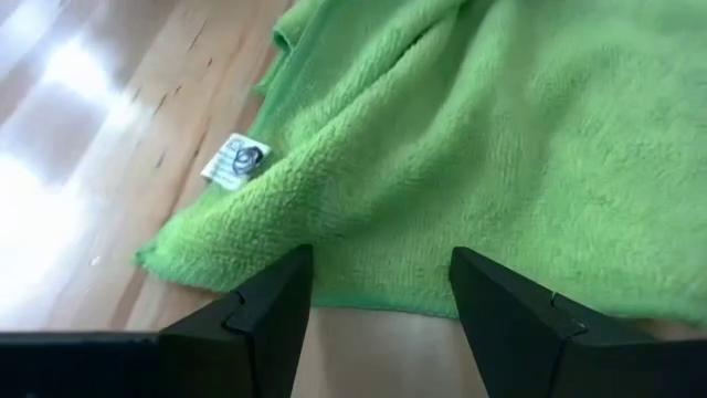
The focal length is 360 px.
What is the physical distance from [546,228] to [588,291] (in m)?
0.02

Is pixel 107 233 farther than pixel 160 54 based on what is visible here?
No

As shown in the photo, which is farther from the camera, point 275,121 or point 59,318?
point 275,121

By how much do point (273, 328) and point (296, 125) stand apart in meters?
0.08

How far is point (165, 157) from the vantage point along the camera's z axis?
0.12m

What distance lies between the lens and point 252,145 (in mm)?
119

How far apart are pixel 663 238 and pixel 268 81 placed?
0.14 metres

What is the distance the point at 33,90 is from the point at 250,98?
83 mm

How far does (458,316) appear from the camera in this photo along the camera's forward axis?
0.330 feet

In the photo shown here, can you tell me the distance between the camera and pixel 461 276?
96 millimetres

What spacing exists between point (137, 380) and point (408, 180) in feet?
0.31

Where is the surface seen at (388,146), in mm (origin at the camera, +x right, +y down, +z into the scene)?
(11, -19, 120)

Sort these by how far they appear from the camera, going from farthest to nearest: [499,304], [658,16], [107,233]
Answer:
[658,16]
[107,233]
[499,304]

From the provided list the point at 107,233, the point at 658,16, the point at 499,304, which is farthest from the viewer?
the point at 658,16

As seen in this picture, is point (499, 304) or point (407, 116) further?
point (407, 116)

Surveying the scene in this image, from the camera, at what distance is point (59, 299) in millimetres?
96

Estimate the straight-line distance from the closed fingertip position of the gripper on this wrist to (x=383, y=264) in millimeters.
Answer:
6

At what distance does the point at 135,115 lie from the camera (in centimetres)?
12.5

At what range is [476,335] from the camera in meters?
0.09

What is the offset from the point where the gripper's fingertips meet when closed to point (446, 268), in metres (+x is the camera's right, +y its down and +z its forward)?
(0.019, 0.002, 0.004)

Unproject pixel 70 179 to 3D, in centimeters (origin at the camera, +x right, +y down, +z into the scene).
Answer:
(-9.3, -0.7, 11.4)

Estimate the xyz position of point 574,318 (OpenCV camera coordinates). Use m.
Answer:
(0.039, 0.021, 0.064)

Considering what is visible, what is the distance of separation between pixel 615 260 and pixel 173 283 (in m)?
0.13

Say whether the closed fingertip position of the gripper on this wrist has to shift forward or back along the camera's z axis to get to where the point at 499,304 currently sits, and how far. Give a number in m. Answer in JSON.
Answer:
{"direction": "back", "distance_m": 0.032}

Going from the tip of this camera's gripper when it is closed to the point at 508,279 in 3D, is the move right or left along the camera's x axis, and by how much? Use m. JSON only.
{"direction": "right", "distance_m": 0.025}

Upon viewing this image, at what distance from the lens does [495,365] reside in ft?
0.26

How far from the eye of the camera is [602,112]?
12.7 cm
